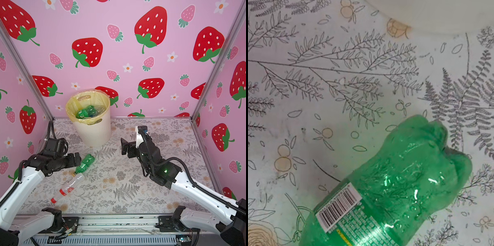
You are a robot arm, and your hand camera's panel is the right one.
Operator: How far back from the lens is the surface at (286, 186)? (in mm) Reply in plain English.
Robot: In this image, the depth of the surface at (286, 186) is roughly 246 millimetres.
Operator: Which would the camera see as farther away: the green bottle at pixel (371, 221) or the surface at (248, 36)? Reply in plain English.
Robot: From the camera's viewpoint, the farther of the green bottle at pixel (371, 221) and the surface at (248, 36) is the surface at (248, 36).
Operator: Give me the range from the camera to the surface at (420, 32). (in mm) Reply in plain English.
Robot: The surface at (420, 32) has a depth from the camera of 300 millimetres.
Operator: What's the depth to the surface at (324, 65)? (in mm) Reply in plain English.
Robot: In camera coordinates, the surface at (324, 65) has a depth of 274 millimetres.
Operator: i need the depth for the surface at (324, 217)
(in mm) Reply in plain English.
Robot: From where the picture was taken, the surface at (324, 217) is about 199 millimetres away.
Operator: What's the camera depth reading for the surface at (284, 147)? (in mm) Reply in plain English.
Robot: The camera depth at the surface at (284, 147) is 252 millimetres.
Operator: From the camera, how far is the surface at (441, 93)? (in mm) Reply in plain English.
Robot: The estimated depth of the surface at (441, 93) from the camera is 291 millimetres.
